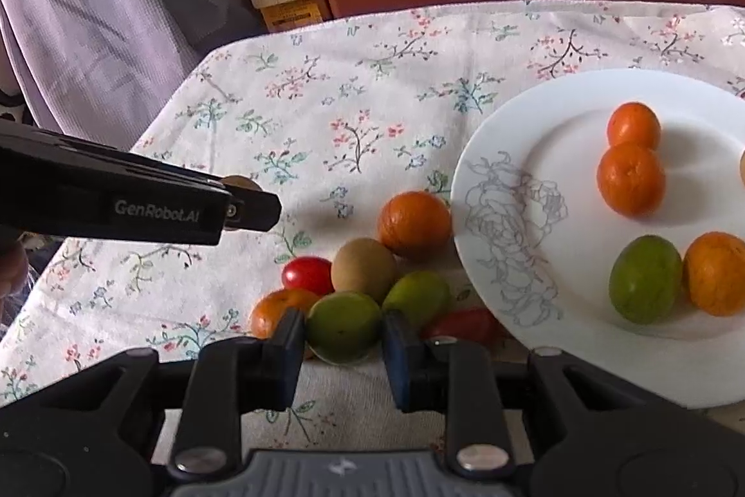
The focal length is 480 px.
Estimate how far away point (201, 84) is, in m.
0.417
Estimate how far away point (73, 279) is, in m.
0.280
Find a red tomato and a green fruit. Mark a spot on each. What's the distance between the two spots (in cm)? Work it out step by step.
Red tomato: pixel (307, 274), depth ≈ 21.4 cm
Green fruit: pixel (341, 320), depth ≈ 13.6 cm
Difference across the image ≈ 1.5 cm
Depth difference = 21.4 − 13.6 = 7.8 cm
Distance = √(difference across the image² + depth difference²) = √(1.5² + 7.8²) = 7.9 cm
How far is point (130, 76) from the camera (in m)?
0.575
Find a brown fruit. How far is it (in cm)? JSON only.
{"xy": [364, 269], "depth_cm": 20.0}
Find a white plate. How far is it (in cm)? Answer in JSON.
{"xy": [509, 134], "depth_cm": 24.5}
